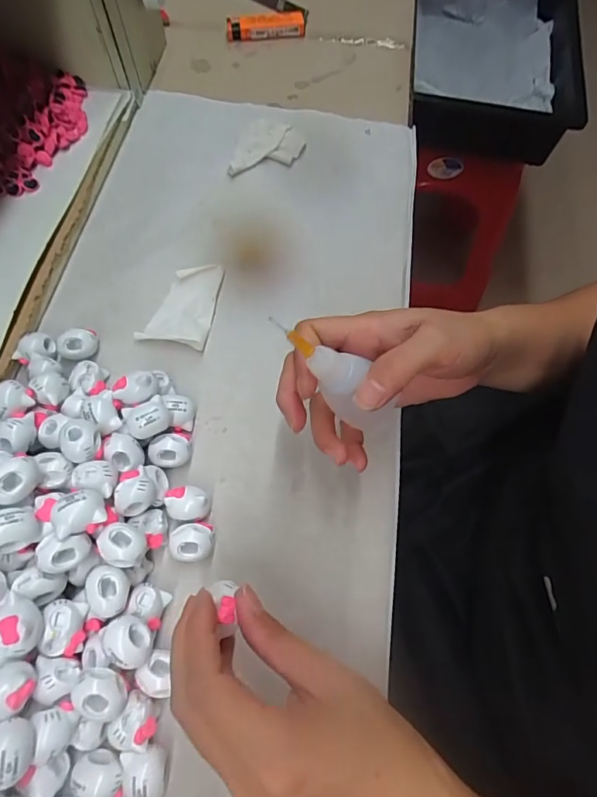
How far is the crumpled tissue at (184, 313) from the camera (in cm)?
34.3
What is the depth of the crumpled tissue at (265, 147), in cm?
41.5
